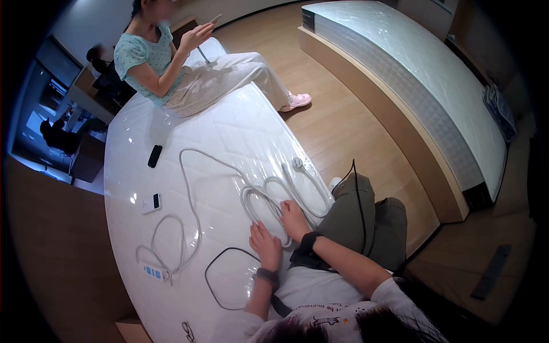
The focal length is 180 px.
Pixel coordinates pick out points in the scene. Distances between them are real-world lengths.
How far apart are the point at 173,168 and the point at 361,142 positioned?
3.494 feet

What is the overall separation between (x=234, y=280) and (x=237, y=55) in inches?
40.19

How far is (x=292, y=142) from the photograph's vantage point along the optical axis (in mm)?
594

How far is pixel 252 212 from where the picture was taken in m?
0.541

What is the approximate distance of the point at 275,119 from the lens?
632 mm

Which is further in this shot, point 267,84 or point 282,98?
point 282,98

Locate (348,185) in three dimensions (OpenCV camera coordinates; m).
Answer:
(0.229, 0.021, 0.503)

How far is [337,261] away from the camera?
34.2 centimetres

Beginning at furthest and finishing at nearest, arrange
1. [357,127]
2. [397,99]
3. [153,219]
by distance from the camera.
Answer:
[357,127]
[397,99]
[153,219]

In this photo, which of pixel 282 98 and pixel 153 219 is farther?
pixel 282 98

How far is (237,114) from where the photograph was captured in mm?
661

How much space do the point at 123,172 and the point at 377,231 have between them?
4.113 ft

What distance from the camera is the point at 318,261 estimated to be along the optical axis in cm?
39.3

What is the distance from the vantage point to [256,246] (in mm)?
487

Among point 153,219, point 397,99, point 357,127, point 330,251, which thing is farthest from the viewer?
point 357,127

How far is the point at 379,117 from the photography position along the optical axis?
992mm

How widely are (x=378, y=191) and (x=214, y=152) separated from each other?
920mm

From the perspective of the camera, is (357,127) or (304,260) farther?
(357,127)

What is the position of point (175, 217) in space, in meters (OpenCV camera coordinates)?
(-0.377, 0.152, 0.592)

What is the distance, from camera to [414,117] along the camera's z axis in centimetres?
71.0

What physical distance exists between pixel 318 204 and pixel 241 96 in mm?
540

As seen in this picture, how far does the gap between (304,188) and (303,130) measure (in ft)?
2.321

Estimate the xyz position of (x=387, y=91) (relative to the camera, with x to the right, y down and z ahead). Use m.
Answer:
(0.700, -0.528, 0.811)
